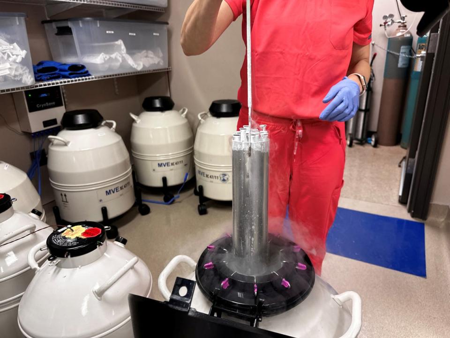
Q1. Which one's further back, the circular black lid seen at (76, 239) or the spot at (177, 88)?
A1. The spot at (177, 88)

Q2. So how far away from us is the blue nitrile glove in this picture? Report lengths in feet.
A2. 4.1 feet

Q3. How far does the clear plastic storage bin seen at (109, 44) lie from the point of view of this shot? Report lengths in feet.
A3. 8.1 feet

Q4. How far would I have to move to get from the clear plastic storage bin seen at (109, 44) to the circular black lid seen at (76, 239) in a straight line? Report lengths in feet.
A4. 4.9 feet

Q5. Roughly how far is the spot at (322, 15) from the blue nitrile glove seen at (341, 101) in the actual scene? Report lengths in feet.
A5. 1.0 feet

